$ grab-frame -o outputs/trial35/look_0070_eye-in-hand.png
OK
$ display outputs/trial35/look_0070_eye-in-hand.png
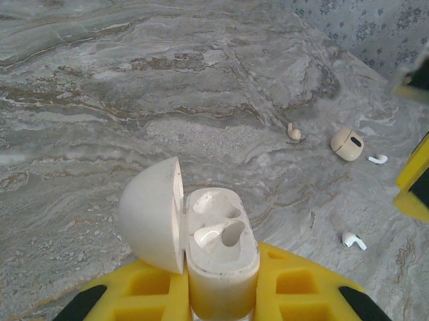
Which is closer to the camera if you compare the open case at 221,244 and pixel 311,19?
The closer one is the open case at 221,244.
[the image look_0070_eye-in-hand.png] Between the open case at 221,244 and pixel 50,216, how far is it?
Just about 8.2 in.
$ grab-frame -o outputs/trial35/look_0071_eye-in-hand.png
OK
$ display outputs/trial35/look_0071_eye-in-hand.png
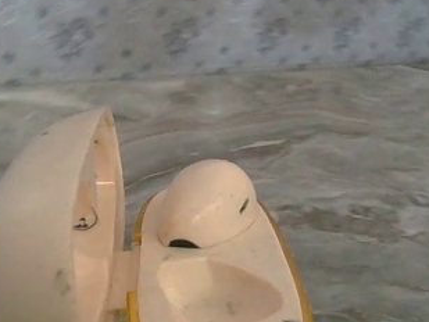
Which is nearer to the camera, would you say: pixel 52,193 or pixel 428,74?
It's pixel 52,193.
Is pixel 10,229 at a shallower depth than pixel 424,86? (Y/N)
Y.
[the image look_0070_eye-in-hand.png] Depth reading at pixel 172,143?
Its depth is about 12.0 in.
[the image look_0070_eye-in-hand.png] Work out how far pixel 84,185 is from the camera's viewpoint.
Depth: 9.7 in.
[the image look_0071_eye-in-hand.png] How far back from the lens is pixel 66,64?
It's roughly 20.0 in from the lens.
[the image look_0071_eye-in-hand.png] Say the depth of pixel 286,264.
Depth: 2.9 in.
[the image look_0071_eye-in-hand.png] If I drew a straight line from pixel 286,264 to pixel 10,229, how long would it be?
1.4 in
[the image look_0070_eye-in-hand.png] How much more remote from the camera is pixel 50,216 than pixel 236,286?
That's about 6.3 in.
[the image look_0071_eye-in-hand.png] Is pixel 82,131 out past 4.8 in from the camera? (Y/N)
N.
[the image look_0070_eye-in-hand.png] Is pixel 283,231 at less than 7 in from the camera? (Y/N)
N.
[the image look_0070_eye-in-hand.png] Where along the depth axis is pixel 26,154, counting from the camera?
Looks like 9.7 in.
